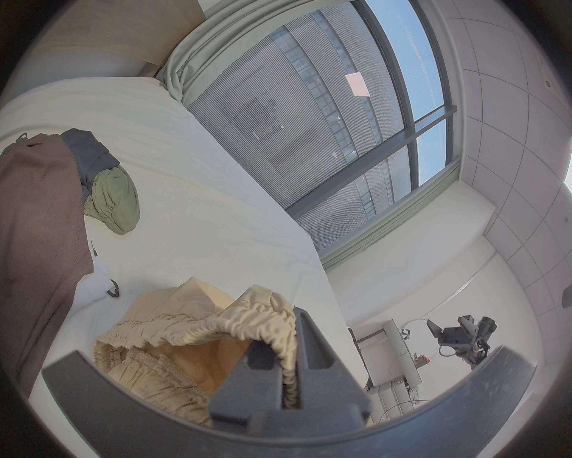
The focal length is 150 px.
Of the surface at 192,201 and the surface at 160,181, the one with the larger depth is the surface at 192,201.
Looking at the surface at 308,101 and the surface at 312,145, the camera sits closer to the surface at 308,101.
In the depth comparison of the surface at 413,211 and the surface at 158,144, the closer one is the surface at 158,144.
